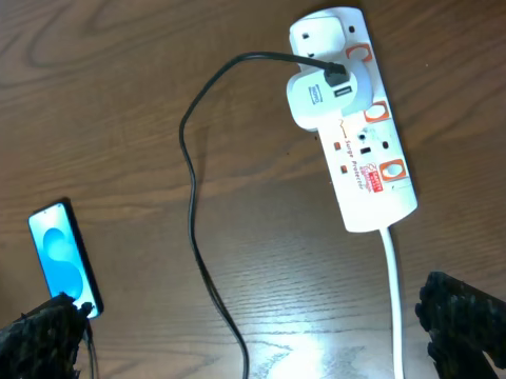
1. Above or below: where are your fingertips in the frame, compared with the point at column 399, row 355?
Above
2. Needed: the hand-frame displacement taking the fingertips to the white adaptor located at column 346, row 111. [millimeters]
Right by 90 mm, up by 11 mm, forward by 214 mm
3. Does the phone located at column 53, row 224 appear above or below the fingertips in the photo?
Above
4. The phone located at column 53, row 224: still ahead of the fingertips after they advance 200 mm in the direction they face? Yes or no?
Yes
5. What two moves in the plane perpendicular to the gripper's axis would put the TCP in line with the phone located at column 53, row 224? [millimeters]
Left by 247 mm, down by 162 mm
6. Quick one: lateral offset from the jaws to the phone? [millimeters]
Left by 247 mm
